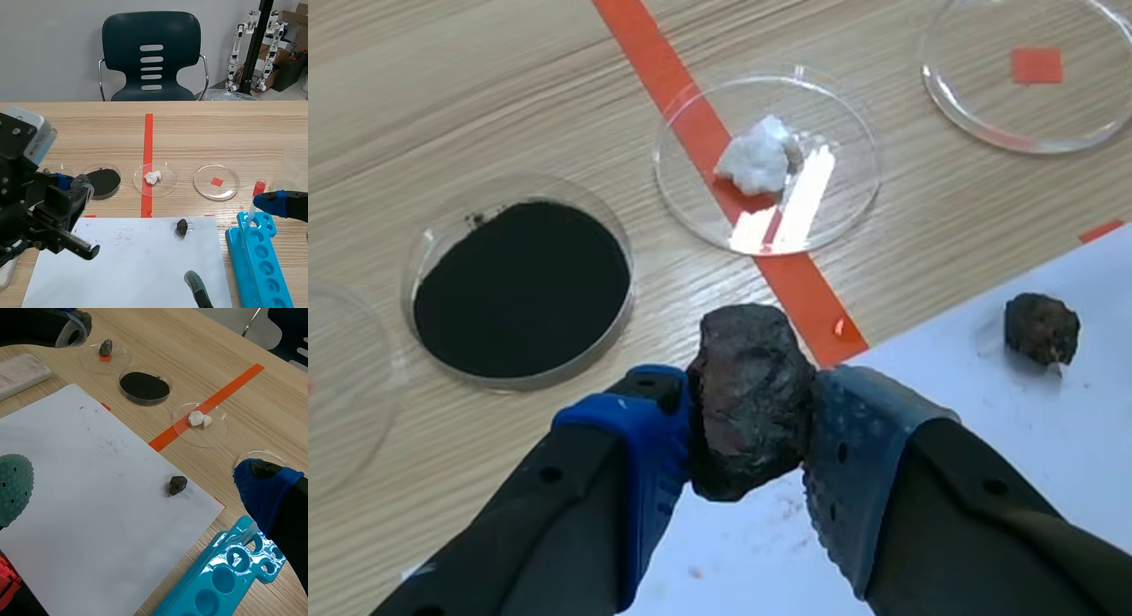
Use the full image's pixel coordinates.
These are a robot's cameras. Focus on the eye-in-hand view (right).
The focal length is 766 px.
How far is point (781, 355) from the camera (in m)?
0.14
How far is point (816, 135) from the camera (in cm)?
31.8
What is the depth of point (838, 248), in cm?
29.7
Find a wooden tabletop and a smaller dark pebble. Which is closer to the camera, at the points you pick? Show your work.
Wooden tabletop: at (326, 88), depth: about 34.1 cm
Smaller dark pebble: at (1043, 324), depth: about 26.0 cm
Comparison: 26.0 < 34.1
Closer to the camera: smaller dark pebble
